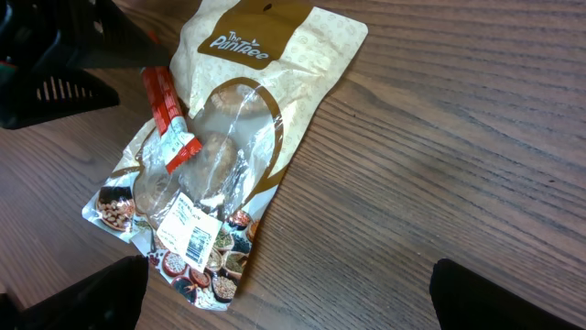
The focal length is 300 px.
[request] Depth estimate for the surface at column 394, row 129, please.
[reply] Approx. 186 mm
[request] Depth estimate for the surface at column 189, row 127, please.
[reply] Approx. 225 mm
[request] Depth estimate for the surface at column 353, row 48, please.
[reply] Approx. 195 mm
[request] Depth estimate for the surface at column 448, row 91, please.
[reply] Approx. 175 mm
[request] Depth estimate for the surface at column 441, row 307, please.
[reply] Approx. 89 mm
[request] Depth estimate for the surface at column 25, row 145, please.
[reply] Approx. 369 mm
